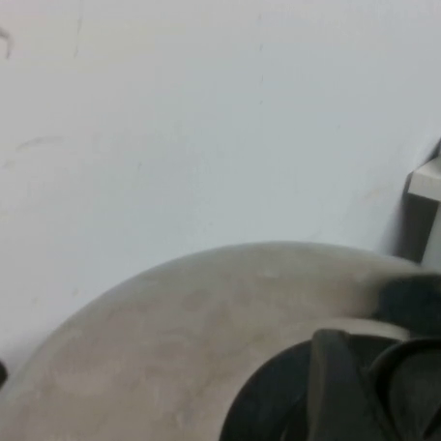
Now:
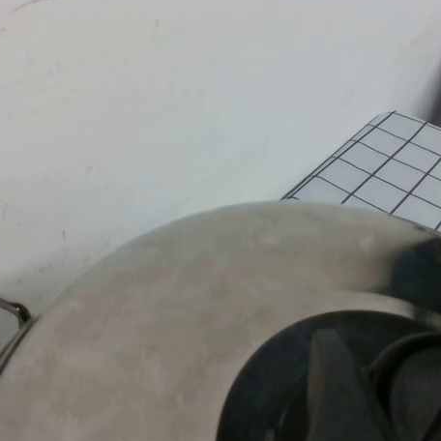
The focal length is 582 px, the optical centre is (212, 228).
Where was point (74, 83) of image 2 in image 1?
[67, 212]
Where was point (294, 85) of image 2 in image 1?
[262, 226]
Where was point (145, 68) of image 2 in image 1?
[129, 202]
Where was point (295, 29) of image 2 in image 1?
[260, 177]
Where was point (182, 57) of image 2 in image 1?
[161, 195]
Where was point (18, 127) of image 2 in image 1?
[15, 249]
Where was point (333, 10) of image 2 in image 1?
[292, 162]
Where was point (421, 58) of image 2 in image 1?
[375, 209]
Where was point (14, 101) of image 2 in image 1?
[13, 225]
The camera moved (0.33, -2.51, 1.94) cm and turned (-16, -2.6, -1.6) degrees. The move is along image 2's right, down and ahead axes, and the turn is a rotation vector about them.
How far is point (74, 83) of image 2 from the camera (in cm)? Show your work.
Match in image 1: (67, 212)
Lens distortion: small
With the camera's turn undone = (67, 212) rotated by (16, 2.6, 1.6) degrees = (91, 41)
Disparity in y = 41 - 83 = -42 px
Pixels from centre = 41 - 228 = -187 px
Depth = (focal length × move down - pixels from centre × move ahead) / disparity = (582 × (-2.51) - (-187) × 1.94) / (-42) = (-1460.82 - (-362.78)) / (-42) = -1098.04 / (-42) = 26.1 cm
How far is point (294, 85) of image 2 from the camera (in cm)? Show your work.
Match in image 1: (262, 226)
Lens distortion: small
With the camera's turn undone = (262, 226) rotated by (16, 2.6, 1.6) degrees = (294, 60)
Disparity in y = 60 - 85 = -25 px
Pixels from centre = 60 - 228 = -168 px
Depth = (focal length × move down - pixels from centre × move ahead) / disparity = (582 × (-2.51) - (-168) × 1.94) / (-25) = (-1460.82 - (-325.92)) / (-25) = -1134.9 / (-25) = 45.4 cm
